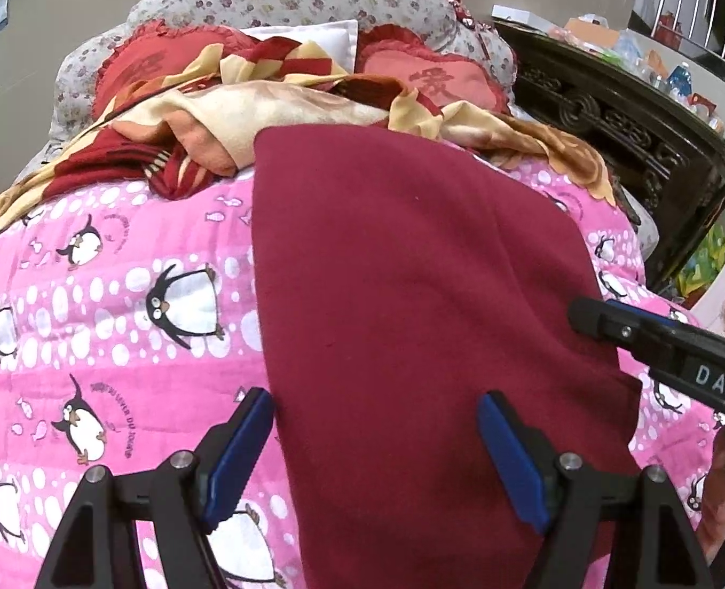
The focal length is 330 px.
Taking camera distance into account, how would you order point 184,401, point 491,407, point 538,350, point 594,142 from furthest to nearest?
point 594,142
point 184,401
point 538,350
point 491,407

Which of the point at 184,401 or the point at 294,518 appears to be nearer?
the point at 294,518

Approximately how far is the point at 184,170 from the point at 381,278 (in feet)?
0.63

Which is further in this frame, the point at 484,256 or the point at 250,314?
the point at 250,314

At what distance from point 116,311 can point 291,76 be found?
13.22 inches

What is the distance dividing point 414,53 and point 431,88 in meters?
0.14

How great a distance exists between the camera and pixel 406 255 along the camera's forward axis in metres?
0.14

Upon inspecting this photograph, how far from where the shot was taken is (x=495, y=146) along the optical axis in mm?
412

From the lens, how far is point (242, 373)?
173mm

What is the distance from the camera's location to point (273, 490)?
0.466ft

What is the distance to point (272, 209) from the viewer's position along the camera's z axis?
14.8cm

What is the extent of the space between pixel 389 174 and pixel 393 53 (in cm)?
72.9

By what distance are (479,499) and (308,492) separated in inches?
2.50

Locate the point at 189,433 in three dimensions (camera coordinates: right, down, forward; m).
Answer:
(-0.099, 0.077, 0.154)

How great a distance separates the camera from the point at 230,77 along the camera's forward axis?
1.081 ft

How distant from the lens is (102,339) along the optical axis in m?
0.16

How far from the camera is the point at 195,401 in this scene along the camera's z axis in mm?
163

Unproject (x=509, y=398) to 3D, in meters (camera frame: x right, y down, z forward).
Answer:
(0.060, 0.042, 0.120)

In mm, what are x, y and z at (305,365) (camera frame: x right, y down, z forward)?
(-22, 26, 119)

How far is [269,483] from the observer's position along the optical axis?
144 mm

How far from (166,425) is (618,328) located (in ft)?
0.79

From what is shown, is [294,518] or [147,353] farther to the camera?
[147,353]

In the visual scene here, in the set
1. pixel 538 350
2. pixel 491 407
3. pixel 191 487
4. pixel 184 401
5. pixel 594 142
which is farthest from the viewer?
pixel 594 142
